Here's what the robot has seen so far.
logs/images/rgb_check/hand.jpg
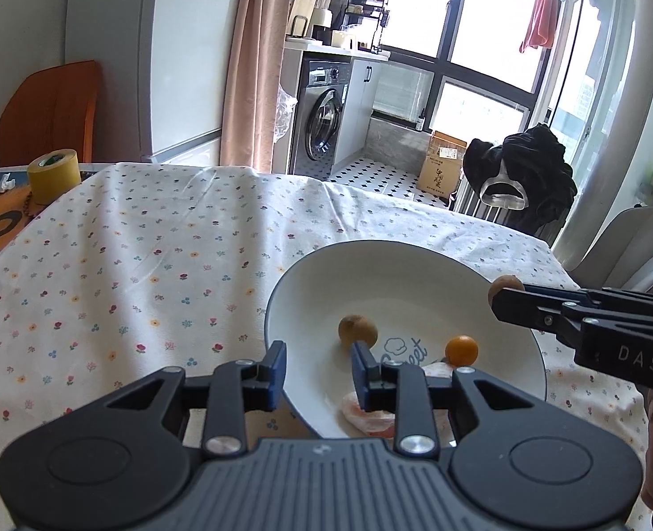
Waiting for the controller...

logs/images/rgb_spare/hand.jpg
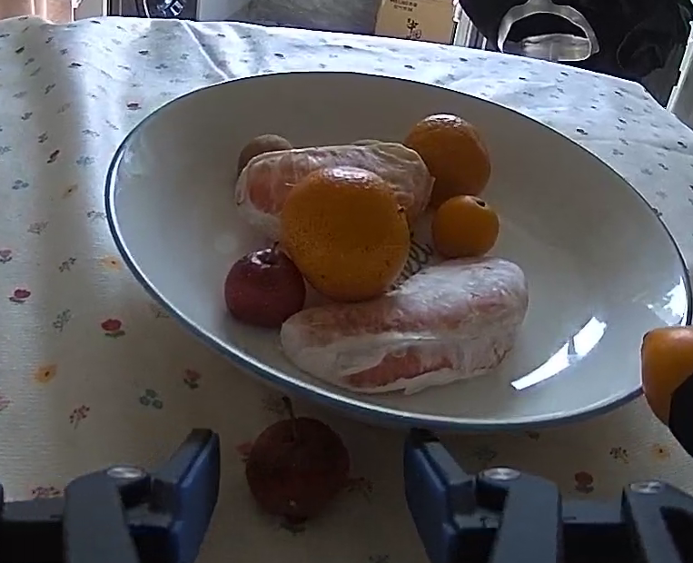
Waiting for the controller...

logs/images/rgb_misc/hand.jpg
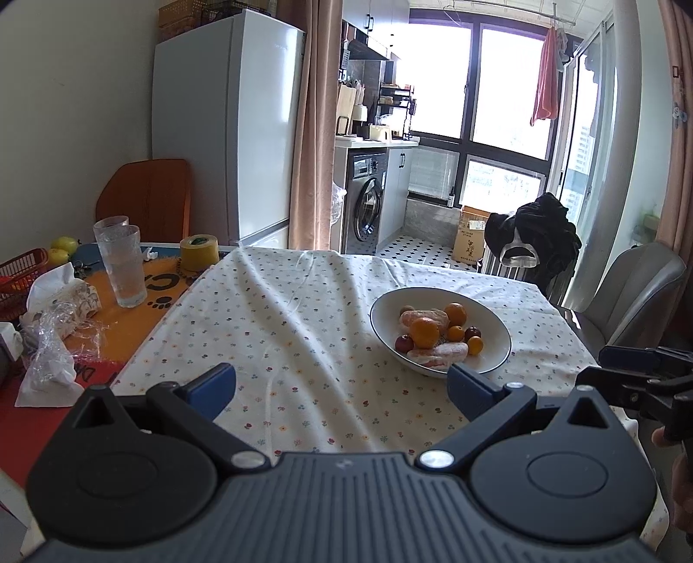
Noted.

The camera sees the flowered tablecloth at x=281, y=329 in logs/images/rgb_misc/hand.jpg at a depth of 446 millimeters.
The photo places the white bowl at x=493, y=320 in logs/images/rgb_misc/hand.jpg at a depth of 456 millimeters.
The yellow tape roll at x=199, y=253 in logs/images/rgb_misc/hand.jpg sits 583 millimeters from the camera.
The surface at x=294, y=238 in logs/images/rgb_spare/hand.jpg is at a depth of 203 millimeters.
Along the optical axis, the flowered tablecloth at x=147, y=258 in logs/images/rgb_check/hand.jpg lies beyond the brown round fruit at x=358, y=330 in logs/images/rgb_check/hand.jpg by 49 millimeters.
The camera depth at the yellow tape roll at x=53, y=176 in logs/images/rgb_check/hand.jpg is 304 millimeters.
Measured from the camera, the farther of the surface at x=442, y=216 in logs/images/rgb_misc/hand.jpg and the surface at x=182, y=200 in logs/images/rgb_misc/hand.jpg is the surface at x=442, y=216 in logs/images/rgb_misc/hand.jpg.
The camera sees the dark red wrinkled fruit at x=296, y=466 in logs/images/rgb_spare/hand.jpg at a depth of 162 millimeters.
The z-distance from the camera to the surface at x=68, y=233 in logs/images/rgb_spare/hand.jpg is 233 millimeters.
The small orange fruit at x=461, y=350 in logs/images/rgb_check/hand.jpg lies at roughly 222 millimeters from the camera.
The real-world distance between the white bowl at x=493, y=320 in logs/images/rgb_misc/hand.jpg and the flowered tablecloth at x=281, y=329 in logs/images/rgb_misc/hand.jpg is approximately 319 millimeters.
